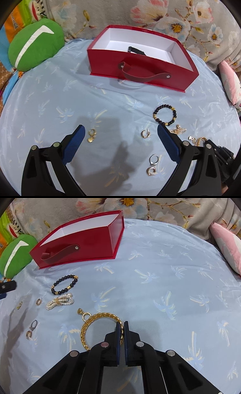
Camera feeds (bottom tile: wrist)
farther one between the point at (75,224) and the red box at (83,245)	point at (75,224)
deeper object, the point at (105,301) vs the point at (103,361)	point at (105,301)
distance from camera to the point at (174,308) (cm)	14.1
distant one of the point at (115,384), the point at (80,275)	point at (80,275)
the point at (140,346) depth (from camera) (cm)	7.3
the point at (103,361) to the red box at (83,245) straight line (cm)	25.3
